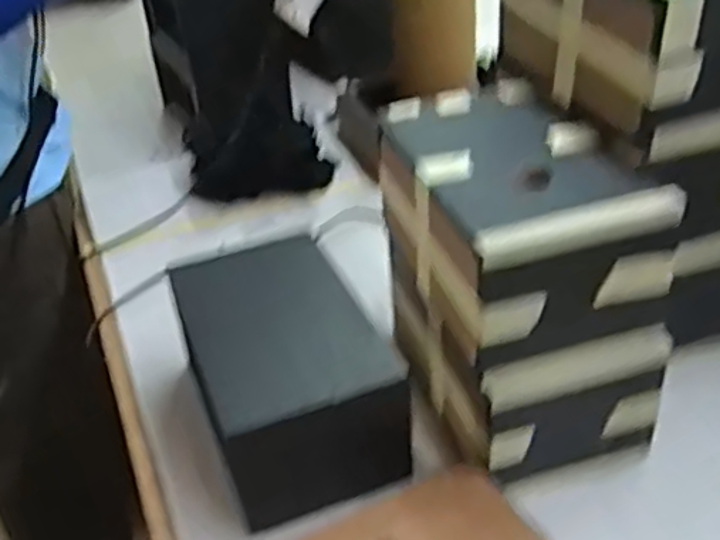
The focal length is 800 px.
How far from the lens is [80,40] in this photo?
1.689 metres

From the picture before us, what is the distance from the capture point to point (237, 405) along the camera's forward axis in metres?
0.542

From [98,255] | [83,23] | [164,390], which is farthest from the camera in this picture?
[83,23]

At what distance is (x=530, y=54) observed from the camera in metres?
0.709

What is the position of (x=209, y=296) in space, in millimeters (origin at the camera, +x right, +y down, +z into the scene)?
(-122, 21, 644)

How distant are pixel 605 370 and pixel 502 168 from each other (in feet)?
0.510

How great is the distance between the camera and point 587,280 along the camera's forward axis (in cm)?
50.8

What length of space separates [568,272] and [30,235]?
66.2 centimetres

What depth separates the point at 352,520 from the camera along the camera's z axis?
55.7 cm

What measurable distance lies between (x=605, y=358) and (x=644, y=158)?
0.454 feet

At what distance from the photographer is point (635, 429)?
1.944 ft

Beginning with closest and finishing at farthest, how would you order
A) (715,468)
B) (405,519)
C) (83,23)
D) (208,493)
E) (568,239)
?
(568,239)
(405,519)
(208,493)
(715,468)
(83,23)

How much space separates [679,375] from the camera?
82.0cm

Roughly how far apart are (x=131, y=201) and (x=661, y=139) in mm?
674

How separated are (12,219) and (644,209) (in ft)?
2.278

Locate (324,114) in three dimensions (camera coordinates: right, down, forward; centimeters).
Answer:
(-5.0, -22.0, 112.6)

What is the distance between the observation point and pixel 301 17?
904 millimetres

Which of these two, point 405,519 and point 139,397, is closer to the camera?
point 405,519

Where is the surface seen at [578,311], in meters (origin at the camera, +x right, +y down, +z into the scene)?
(0.141, 0.027, 0.519)

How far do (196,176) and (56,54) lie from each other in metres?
0.935

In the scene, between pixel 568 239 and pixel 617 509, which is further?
pixel 617 509

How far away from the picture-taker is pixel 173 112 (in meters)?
1.252

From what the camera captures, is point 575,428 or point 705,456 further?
point 705,456
